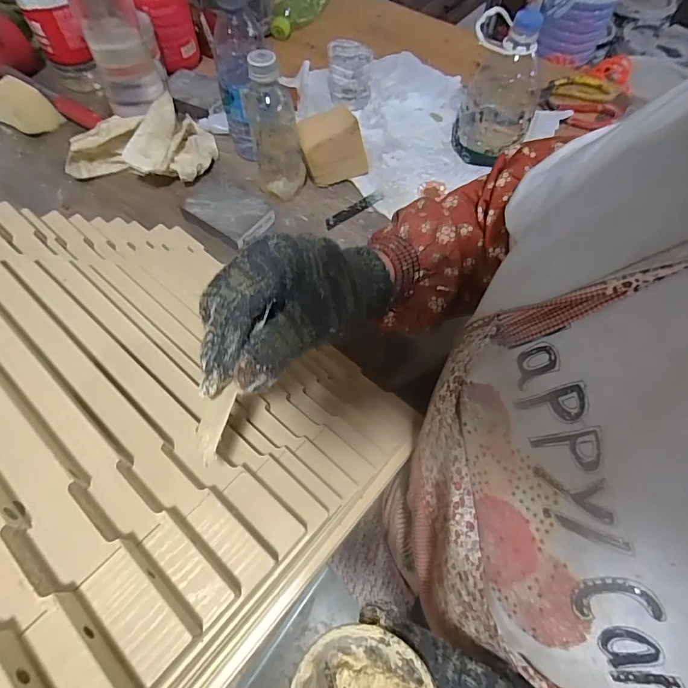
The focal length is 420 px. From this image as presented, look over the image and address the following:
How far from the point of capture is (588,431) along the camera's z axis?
0.200 meters

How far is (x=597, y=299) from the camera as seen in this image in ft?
0.672

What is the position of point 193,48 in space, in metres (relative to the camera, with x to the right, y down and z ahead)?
(-0.240, -0.470, 0.675)

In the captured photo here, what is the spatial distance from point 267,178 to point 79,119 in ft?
1.030

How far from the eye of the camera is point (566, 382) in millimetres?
212

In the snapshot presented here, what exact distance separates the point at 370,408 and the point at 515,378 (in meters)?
0.165

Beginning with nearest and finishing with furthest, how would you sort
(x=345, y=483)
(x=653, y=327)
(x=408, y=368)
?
(x=653, y=327)
(x=345, y=483)
(x=408, y=368)

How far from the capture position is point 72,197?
55.4 cm

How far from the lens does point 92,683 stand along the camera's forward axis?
6.05 inches

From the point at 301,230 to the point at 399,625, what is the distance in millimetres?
446

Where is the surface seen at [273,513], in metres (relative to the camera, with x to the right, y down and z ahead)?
(-0.040, 0.095, 0.239)

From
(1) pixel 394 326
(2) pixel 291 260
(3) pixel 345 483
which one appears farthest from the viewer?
(1) pixel 394 326

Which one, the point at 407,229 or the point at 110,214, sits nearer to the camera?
the point at 407,229

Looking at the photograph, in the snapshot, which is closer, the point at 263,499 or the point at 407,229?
the point at 263,499

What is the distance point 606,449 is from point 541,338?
62 mm

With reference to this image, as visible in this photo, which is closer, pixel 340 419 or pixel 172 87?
pixel 340 419

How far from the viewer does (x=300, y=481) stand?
269 millimetres

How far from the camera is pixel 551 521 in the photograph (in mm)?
208

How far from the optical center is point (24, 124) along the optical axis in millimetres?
598

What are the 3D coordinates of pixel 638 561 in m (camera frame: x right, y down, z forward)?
(0.124, 0.092, 0.179)

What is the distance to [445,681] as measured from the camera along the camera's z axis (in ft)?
0.679

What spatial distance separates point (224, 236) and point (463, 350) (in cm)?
35.2

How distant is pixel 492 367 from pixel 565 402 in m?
0.044
